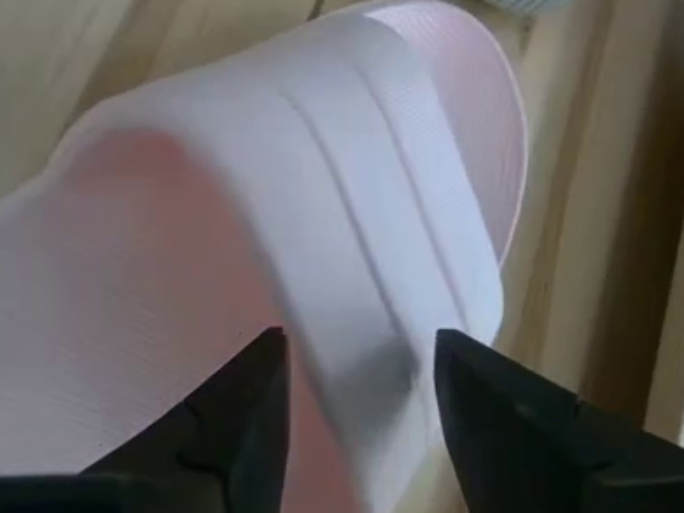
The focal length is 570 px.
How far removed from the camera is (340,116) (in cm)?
11.4

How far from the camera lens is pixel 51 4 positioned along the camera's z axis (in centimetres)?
13.0

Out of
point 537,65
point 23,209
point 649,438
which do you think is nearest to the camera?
point 649,438

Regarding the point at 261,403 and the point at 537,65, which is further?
the point at 537,65

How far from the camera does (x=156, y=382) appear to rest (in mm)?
137

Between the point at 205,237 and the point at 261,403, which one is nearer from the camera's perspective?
the point at 261,403

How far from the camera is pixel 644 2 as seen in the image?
0.281 metres

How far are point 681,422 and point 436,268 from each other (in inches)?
4.95

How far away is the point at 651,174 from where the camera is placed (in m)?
0.274

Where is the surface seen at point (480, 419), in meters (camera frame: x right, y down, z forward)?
(0.021, 0.025, 0.088)

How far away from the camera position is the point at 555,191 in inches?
9.12

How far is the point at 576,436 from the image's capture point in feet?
0.223

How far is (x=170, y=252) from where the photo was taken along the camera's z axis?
0.455 feet

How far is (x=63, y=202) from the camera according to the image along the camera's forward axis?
0.127m

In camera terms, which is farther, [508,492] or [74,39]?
[74,39]

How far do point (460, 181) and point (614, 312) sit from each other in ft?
0.497

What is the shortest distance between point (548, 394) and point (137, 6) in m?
0.131

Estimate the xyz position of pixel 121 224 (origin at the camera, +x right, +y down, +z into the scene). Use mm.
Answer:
(-52, -7, 134)

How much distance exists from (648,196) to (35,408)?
265mm

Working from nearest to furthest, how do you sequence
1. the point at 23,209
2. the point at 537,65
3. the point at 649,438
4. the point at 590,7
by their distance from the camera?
1. the point at 649,438
2. the point at 23,209
3. the point at 537,65
4. the point at 590,7

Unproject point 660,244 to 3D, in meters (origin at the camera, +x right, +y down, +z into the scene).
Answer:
(0.151, -0.006, 0.274)

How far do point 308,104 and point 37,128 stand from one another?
0.065 metres

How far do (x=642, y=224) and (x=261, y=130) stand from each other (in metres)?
0.224
